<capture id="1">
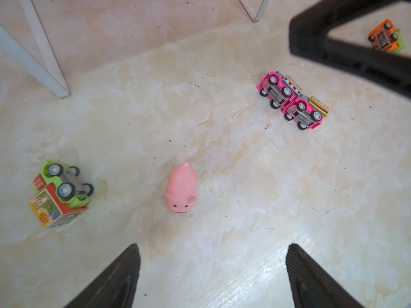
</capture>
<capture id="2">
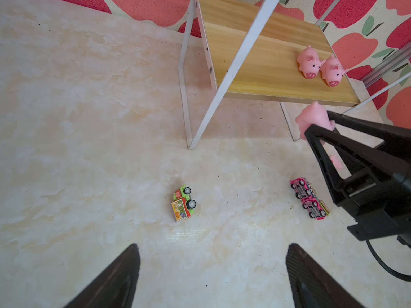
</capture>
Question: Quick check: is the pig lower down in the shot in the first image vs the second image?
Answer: yes

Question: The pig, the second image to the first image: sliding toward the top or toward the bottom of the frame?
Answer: toward the bottom

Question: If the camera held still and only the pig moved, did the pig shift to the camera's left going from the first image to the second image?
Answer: no

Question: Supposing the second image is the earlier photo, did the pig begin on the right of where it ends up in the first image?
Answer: yes

